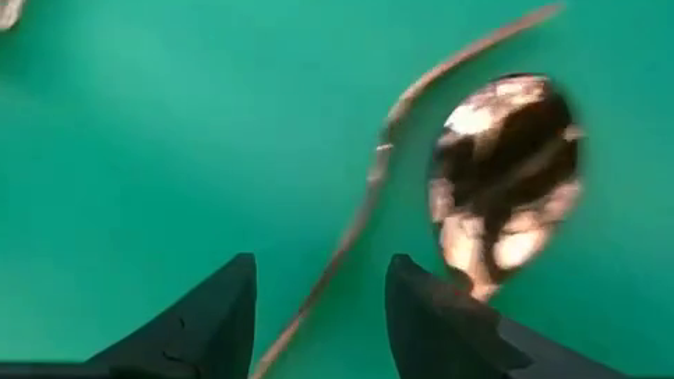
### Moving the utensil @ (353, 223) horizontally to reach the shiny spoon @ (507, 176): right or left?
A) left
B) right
B

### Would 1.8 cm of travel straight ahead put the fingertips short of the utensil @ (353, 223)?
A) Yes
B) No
A

